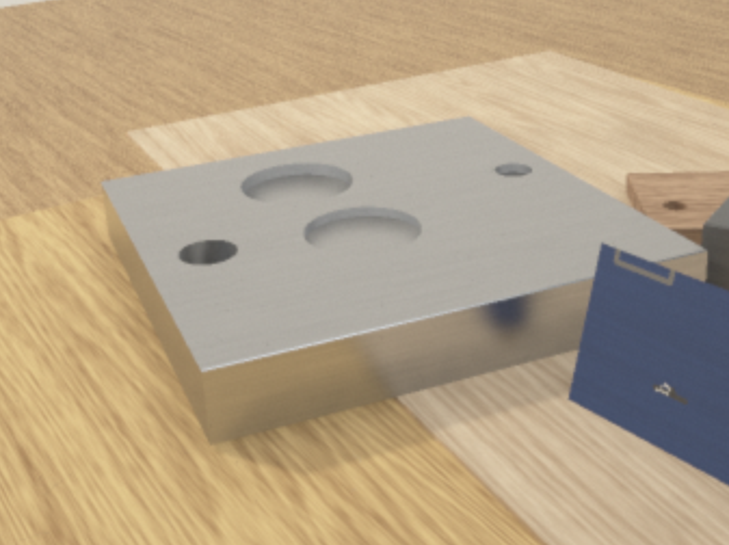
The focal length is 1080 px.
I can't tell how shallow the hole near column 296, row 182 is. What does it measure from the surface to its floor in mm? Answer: 6
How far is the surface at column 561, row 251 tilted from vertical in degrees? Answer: 90
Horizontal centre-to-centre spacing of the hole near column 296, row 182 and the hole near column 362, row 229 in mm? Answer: 65
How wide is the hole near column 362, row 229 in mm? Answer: 49
